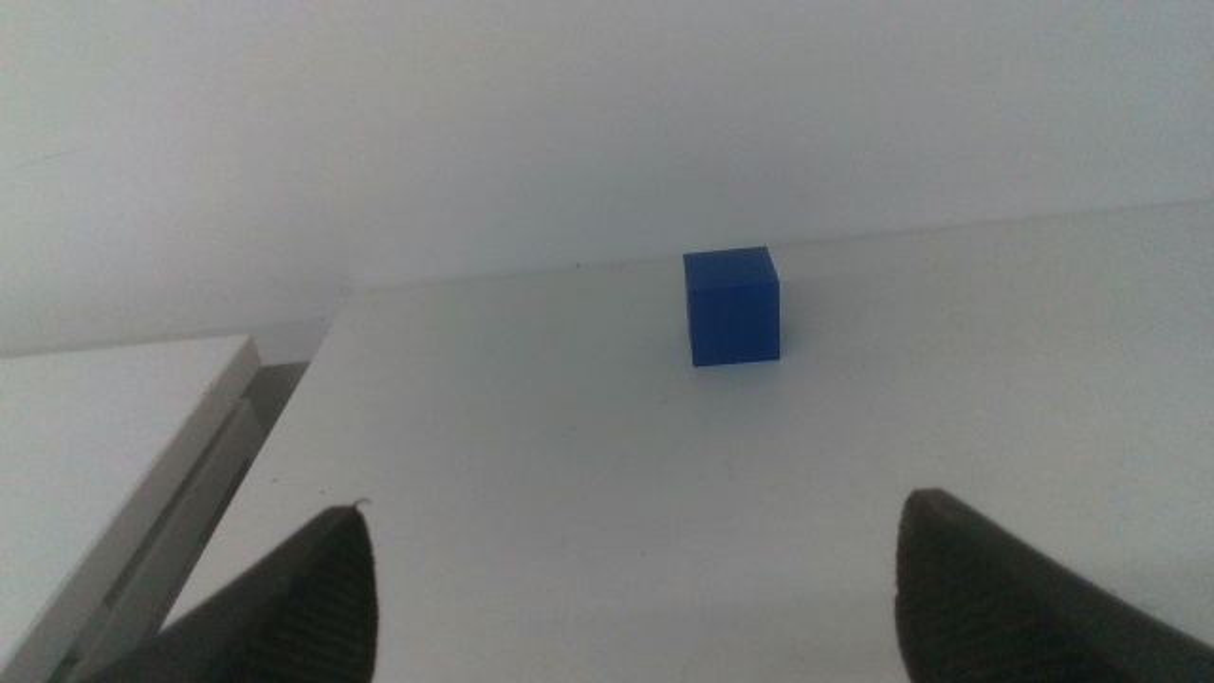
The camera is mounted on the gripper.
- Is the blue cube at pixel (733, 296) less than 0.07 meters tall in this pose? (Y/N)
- Y
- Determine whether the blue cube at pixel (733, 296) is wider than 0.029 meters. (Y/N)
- Y
